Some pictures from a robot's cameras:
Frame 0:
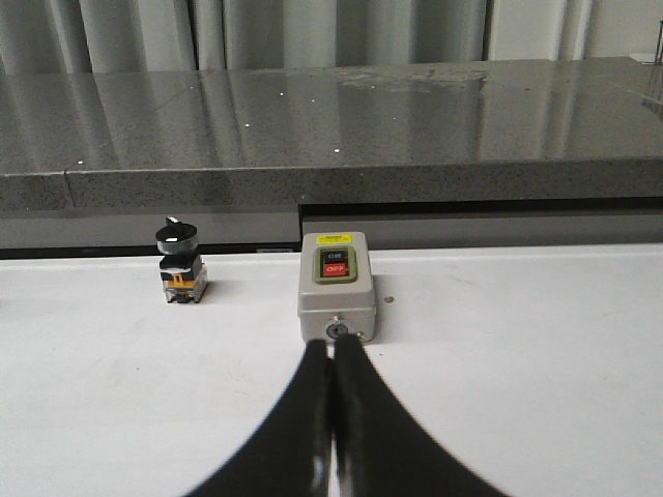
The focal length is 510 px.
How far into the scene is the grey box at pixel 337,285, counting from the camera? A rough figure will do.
Around 390mm.

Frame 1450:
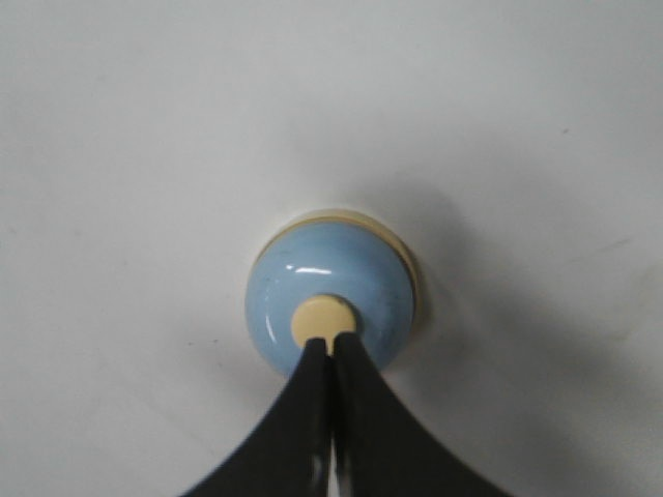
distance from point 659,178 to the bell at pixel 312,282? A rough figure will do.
Around 132mm.

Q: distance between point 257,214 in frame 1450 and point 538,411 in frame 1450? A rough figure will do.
Around 135mm.

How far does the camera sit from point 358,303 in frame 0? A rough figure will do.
Around 386mm.

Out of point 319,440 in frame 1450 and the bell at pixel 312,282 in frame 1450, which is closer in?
Point 319,440 in frame 1450.

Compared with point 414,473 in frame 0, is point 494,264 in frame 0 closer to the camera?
No.

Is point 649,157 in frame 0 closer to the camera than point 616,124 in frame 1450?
No.

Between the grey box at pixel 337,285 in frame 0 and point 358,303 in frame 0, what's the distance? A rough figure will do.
Around 22mm.

